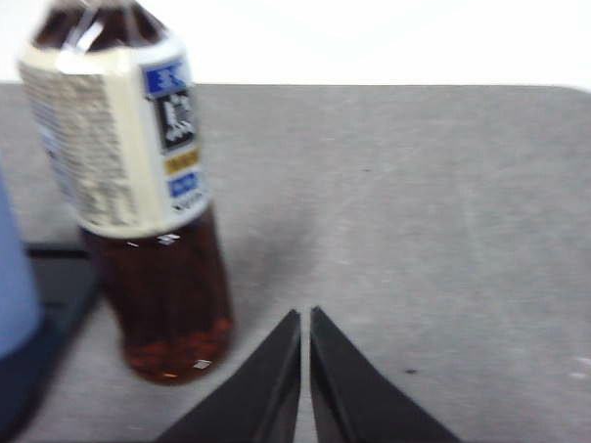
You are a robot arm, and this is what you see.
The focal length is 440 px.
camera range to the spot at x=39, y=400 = 233 mm.
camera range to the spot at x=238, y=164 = 455 mm.
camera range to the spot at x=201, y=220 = 212 mm.
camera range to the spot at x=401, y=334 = 268 mm.
